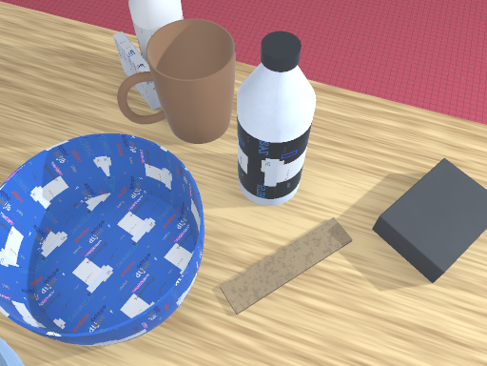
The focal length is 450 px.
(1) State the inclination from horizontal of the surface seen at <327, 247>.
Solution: about 1°
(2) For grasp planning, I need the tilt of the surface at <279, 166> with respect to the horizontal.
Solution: about 90°
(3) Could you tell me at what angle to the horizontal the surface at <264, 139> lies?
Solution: about 90°
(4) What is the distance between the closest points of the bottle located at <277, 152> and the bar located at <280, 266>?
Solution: about 43 millimeters
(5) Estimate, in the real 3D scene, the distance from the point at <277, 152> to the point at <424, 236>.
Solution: about 165 millimeters
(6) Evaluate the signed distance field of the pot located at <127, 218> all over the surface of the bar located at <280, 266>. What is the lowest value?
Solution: about 25 millimeters
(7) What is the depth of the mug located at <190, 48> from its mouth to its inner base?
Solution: about 106 millimeters
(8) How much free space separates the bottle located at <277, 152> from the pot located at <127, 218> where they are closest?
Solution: about 55 millimeters
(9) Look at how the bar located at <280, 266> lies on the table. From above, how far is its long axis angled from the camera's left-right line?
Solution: about 32°
